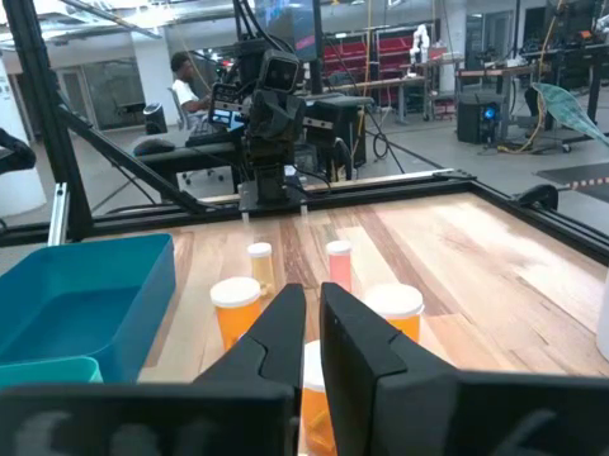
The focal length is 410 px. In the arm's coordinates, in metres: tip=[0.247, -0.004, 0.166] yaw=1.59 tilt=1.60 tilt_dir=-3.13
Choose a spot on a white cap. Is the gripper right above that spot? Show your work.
White cap: pixel (236, 290)
Going straight down, the gripper lands: below the image
Gap right in the image ≈ -0.050 m
Gap up in the image ≈ 0.213 m
Image right, in the arm's axes = (cos(yaw), sin(yaw)) = (cos(1.59), sin(1.59)) = (-0.019, 1.000)
Image up, in the arm's axes = (-sin(yaw), cos(yaw)) = (-1.000, -0.019)
Move = gap right × image right + gap up × image up = -0.050 × (-0.019, 1.000) + 0.213 × (-1.000, -0.019) = (-0.212, -0.054) m
Target = tip + move = (0.247, -0.004) + (-0.212, -0.054) = (0.035, -0.058) m
Distance to move = √((-0.212)² + (-0.054)²) = 0.219 m
Lined up (within 0.02 m)? 0.219 ≥ 0.02, so no
